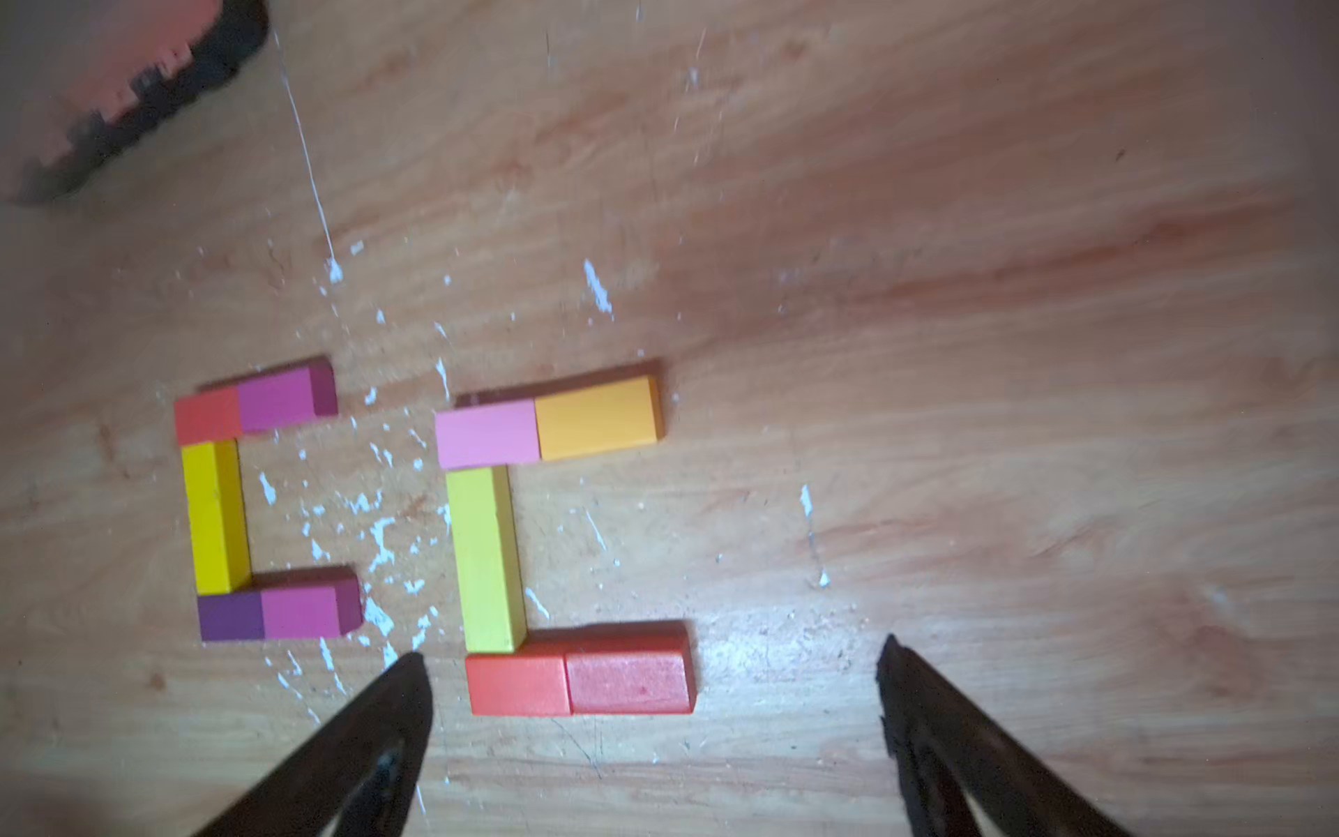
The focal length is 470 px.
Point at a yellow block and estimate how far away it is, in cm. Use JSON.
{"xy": [476, 489], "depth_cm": 24.9}
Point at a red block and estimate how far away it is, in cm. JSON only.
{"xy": [518, 684], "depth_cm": 24.1}
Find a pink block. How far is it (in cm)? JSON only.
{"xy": [490, 434], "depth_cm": 24.3}
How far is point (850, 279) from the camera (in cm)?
21.0
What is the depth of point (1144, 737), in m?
0.18
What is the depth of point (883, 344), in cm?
20.6
